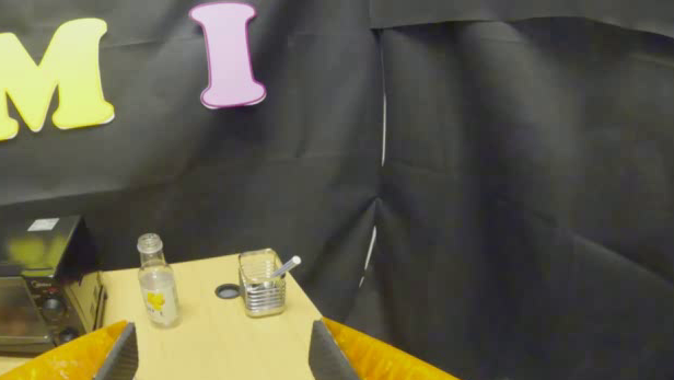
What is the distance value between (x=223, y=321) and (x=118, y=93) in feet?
1.969

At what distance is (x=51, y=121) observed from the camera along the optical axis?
1.887ft

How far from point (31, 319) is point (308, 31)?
93.0cm

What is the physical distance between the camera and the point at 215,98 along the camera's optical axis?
2.480ft

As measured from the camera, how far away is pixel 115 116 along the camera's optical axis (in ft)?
2.146

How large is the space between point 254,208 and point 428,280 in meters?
0.519

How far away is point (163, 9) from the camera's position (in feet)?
2.107

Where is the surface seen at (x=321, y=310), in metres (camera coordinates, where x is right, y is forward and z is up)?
(-0.032, 1.110, -0.450)

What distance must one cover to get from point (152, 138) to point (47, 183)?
288 millimetres

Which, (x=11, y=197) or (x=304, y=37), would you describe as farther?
(x=304, y=37)

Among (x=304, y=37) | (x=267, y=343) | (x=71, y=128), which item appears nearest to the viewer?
(x=267, y=343)

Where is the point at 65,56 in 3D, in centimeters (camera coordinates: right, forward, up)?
(-57.7, 55.3, 35.8)

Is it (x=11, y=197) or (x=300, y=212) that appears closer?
(x=11, y=197)

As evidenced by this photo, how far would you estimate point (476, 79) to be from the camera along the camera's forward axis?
67.9cm

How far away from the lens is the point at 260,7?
2.453 ft

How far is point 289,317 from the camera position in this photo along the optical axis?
0.575 meters

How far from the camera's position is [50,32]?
51.7cm

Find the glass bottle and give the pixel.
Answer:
[157, 283]
